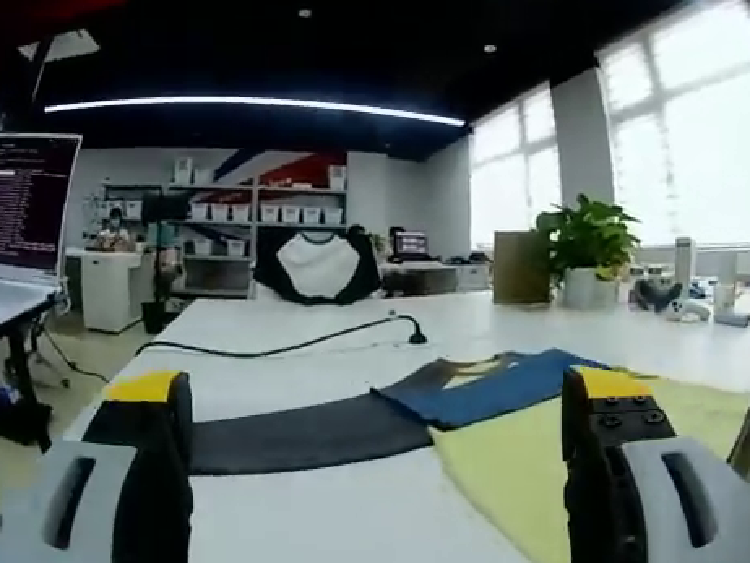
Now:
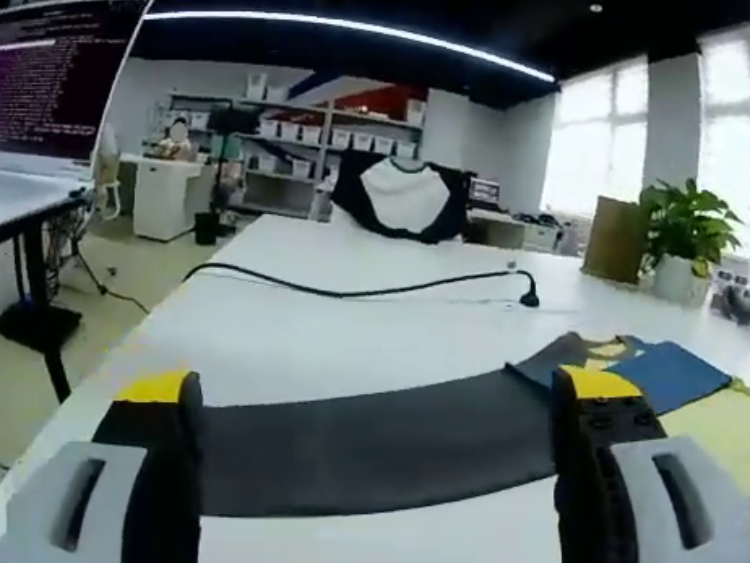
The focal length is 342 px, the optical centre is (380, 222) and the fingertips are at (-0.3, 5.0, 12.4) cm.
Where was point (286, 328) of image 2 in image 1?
[212, 380]
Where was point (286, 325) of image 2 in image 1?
[215, 382]
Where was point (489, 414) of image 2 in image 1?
[348, 421]
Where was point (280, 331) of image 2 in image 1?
[207, 382]
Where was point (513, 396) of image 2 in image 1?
[372, 409]
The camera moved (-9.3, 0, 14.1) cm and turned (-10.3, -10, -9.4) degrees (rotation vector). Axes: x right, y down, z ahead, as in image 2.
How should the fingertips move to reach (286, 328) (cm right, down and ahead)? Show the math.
Same point in image 1: (212, 380)
Lens distortion: too large to triangulate
Depth ≈ 33.4 cm
Right of the camera ≈ -9.8 cm
Down from the camera ≈ 11.0 cm
Offset = (right, down, depth) - fingertips = (-9.8, 11.0, 33.4) - (-0.3, 5.0, 12.4) = (-9.5, 6.0, 21.0) cm
Between the fingers? no
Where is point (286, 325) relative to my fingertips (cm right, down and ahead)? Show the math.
Same point in image 1: (215, 382)
Lens distortion: too large to triangulate
Depth ≈ 34.3 cm
Right of the camera ≈ -10.0 cm
Down from the camera ≈ 10.9 cm
Offset = (right, down, depth) - fingertips = (-10.0, 10.9, 34.3) - (-0.3, 5.0, 12.4) = (-9.7, 5.9, 21.9) cm
Between the fingers? no
